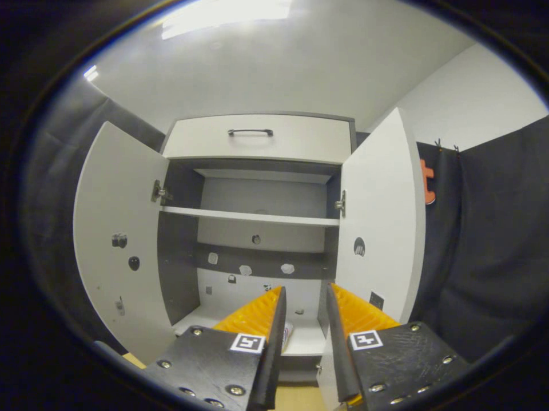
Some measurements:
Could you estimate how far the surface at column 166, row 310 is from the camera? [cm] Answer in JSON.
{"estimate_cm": 39.8}
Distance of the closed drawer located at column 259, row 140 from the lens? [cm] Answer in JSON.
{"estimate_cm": 43.0}
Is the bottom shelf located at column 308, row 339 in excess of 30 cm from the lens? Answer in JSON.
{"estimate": true}
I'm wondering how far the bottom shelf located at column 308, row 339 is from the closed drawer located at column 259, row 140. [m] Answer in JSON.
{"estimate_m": 0.696}
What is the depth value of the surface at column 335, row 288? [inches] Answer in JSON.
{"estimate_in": 5.0}
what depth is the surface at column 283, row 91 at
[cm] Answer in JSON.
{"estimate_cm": 156.6}
